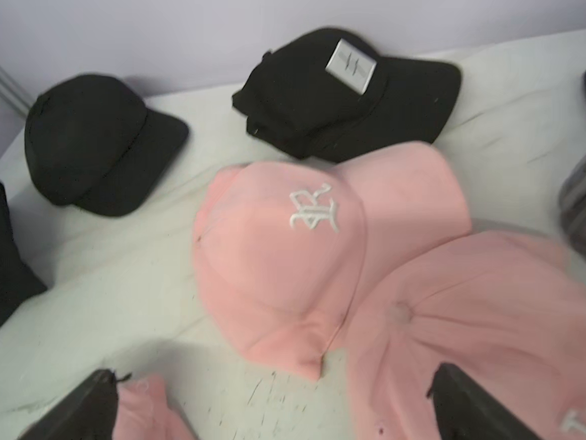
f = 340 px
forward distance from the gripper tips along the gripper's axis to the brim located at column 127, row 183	0.354 m.
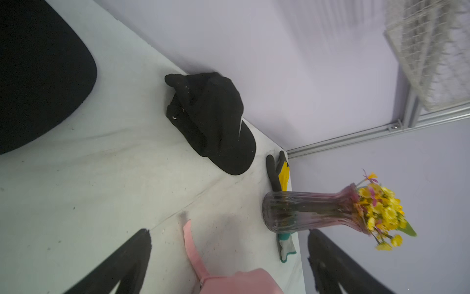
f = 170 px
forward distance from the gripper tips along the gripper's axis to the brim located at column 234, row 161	0.251 m.
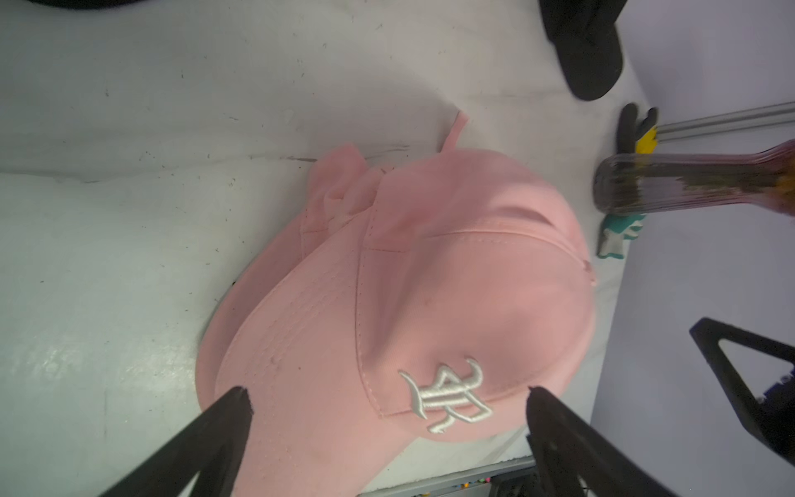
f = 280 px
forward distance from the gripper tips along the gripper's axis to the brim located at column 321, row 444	0.034 m.
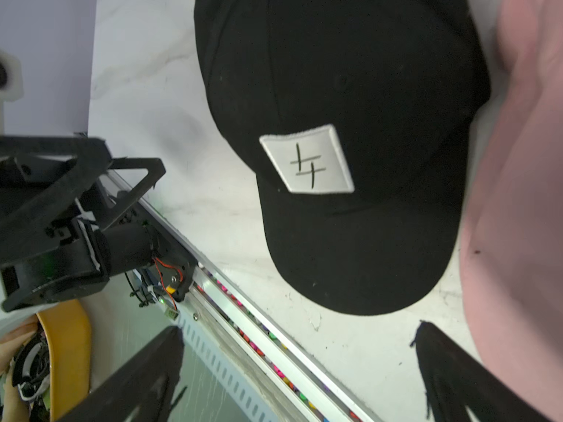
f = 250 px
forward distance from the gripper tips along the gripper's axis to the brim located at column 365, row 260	0.094 m.
